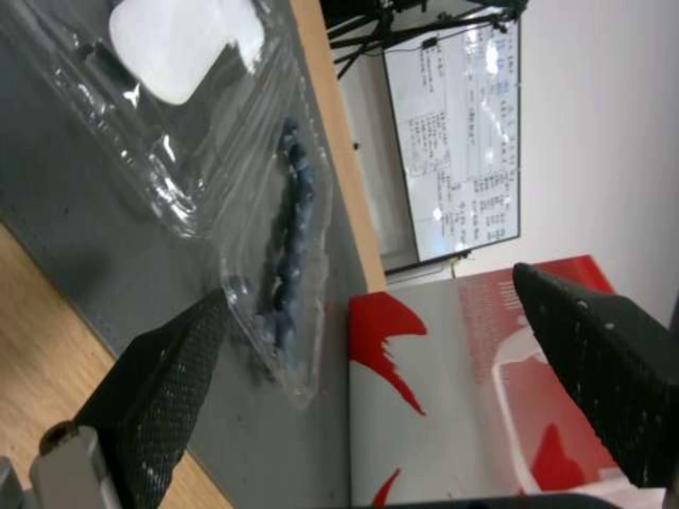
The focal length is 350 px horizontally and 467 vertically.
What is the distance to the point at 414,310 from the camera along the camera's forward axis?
0.414m

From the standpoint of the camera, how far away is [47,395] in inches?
3.92

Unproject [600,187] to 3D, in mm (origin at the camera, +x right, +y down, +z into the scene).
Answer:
(2089, -422, 2738)

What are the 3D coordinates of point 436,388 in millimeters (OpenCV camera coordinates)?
(100, 101, 355)

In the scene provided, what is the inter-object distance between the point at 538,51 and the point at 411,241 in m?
1.562

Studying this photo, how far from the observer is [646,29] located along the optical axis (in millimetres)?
2192

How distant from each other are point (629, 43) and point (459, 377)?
2.828 metres

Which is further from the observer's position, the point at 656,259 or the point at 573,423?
the point at 656,259

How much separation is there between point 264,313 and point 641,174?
3.459m

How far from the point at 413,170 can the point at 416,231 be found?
48.3 cm

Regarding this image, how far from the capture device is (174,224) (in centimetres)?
16.1

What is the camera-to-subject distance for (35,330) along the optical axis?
9.9 cm

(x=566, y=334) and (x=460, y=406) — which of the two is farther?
(x=460, y=406)

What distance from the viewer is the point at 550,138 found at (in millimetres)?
2564

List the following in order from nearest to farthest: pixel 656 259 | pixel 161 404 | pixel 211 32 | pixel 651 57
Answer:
pixel 161 404
pixel 211 32
pixel 651 57
pixel 656 259

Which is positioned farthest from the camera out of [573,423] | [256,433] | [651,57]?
[651,57]

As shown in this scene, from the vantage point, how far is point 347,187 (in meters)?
0.588

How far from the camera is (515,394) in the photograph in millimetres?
316

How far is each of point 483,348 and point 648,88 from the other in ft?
9.735

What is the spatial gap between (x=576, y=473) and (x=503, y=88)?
251.8 centimetres

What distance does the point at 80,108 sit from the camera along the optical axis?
124 millimetres

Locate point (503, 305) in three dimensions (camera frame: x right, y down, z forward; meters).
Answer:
(0.181, 0.040, 0.380)

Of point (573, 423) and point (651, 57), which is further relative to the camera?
point (651, 57)
